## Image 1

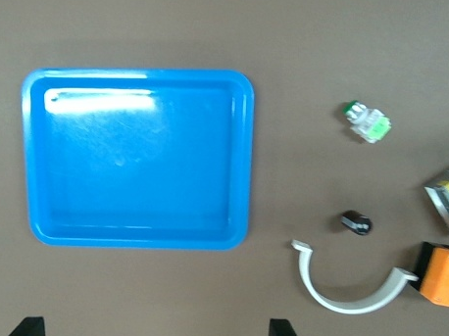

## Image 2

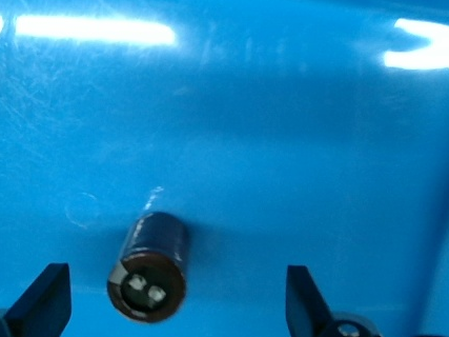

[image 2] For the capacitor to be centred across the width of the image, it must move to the right.
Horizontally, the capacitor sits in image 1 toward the right.
